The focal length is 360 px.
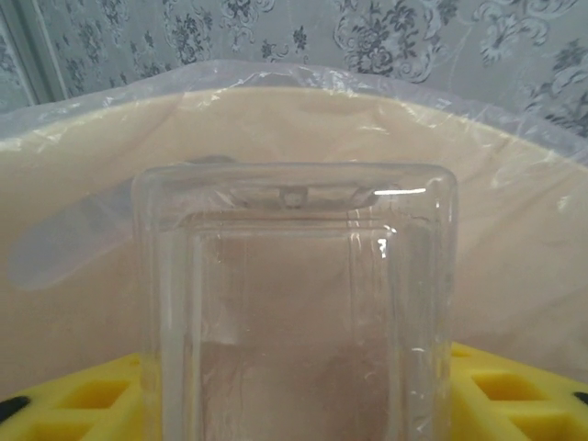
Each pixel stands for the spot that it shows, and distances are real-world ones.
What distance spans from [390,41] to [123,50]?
30.5 cm

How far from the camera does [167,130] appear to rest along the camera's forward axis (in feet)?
0.39

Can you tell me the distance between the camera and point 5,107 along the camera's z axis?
511 millimetres

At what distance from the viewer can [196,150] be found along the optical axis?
122 millimetres

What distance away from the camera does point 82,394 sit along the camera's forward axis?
69 millimetres

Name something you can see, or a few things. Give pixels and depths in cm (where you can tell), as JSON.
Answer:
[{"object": "clear bottle", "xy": [294, 304]}, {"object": "open bin", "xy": [83, 165], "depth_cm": 10.3}]

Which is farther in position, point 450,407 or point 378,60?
point 378,60

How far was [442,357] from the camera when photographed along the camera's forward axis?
0.08 metres

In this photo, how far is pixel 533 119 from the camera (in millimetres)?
177

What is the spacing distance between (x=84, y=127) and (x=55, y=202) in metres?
0.02

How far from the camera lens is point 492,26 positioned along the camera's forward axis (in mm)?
169

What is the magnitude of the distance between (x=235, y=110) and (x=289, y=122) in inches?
0.74

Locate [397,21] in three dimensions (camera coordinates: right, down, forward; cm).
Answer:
(5.6, -10.9, 19.5)

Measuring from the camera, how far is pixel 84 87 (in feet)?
1.57

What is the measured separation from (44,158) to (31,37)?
0.52m

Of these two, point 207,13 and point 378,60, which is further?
point 207,13

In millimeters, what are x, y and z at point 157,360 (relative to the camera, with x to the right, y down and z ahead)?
(-30, 30, 77)
